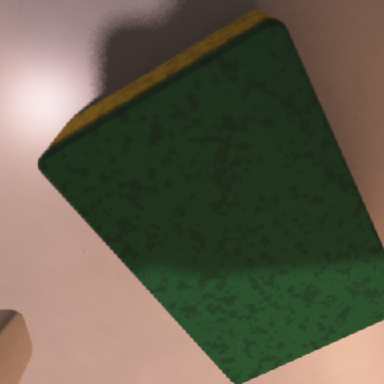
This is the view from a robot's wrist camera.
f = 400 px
Could you work out the distance between the spot at pixel 127,353 and the sponge at pixel 231,200? It comes to 4 inches.
The sponge at pixel 231,200 and the spot at pixel 149,375: which is further from the camera? Farther: the spot at pixel 149,375
Length of the straight line joining the spot at pixel 90,43 and the spot at pixel 371,274? I get 4 inches.
What is the distance between the camera and the spot at pixel 93,316? About 6 inches.
Distance of the spot at pixel 69,316 from the lens? 6 inches.
Has the spot at pixel 127,353 got more than 4 inches of space between it and the camera? Yes or no? Yes.
Am I right that the spot at pixel 84,318 is closer to the camera than the spot at pixel 371,274, or not? Yes or no? No.
